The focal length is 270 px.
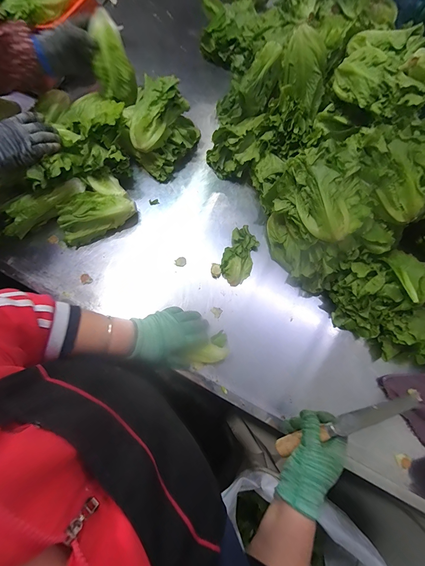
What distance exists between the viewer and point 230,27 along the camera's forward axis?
69.4cm

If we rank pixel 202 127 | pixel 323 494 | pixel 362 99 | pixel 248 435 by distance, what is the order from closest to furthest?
1. pixel 323 494
2. pixel 362 99
3. pixel 202 127
4. pixel 248 435

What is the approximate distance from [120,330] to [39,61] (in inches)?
22.71

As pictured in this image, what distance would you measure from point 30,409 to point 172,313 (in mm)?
289

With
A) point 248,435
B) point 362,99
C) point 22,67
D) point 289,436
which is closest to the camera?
point 289,436

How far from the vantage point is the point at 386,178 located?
459mm

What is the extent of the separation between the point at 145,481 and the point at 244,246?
1.400 ft

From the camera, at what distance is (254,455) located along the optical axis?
2.632 ft

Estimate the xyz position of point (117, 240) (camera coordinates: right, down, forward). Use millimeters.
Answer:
(-207, -92, 580)

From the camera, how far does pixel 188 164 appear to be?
0.643 m

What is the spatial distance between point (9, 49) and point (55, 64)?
3.62 inches

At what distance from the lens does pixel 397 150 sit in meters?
0.438

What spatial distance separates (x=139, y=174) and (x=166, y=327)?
385mm

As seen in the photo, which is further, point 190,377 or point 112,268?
point 112,268

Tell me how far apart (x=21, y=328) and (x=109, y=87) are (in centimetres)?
57.0

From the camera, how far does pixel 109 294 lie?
54.5cm

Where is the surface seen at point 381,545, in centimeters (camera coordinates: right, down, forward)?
(45.2, 70.5, 71.8)

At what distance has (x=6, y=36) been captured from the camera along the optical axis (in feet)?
1.607

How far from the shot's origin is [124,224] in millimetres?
579

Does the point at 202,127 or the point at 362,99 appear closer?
the point at 362,99

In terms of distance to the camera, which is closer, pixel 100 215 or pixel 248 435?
pixel 100 215

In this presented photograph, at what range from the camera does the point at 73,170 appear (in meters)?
0.540

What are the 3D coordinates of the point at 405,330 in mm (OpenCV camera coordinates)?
(354, 87, 492)
